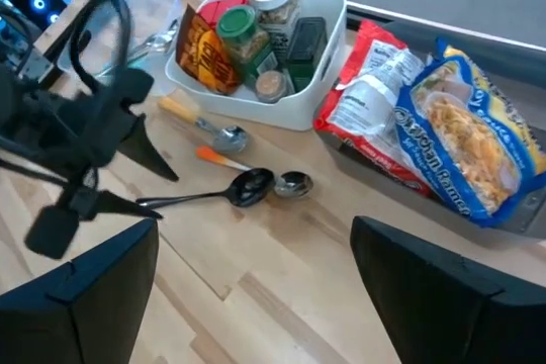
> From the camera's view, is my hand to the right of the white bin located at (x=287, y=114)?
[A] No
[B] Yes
[A]
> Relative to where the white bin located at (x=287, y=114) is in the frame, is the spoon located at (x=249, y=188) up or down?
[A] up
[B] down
[B]
